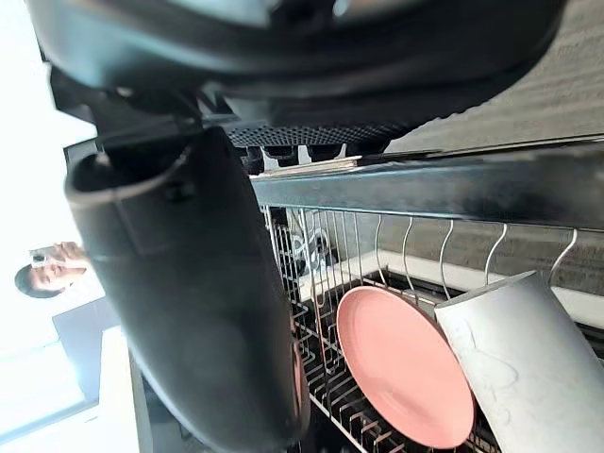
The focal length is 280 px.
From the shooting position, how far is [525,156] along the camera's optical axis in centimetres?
7.1

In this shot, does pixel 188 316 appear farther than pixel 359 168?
No

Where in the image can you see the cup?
[524,368]

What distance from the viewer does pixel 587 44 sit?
44.7cm

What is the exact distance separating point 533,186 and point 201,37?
0.080 metres

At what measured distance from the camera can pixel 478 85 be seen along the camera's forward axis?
47 millimetres

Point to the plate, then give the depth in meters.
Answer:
[406, 374], 0.381 meters

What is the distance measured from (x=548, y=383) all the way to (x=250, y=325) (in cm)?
15.2

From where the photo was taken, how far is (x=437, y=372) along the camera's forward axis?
337mm

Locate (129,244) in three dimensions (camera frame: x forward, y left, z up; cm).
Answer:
(4.5, 2.8, -0.2)

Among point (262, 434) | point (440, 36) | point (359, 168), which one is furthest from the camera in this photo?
point (359, 168)

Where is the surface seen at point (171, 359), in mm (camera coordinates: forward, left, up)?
(52, 25, -23)

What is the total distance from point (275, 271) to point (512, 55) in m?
0.058

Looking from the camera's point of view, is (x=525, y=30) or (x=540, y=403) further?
(x=540, y=403)

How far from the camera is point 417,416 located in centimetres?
36.5

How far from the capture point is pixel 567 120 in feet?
1.631

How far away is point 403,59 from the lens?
0.043m

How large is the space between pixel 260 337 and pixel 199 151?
0.037 metres

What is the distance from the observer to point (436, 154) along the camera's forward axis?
93mm
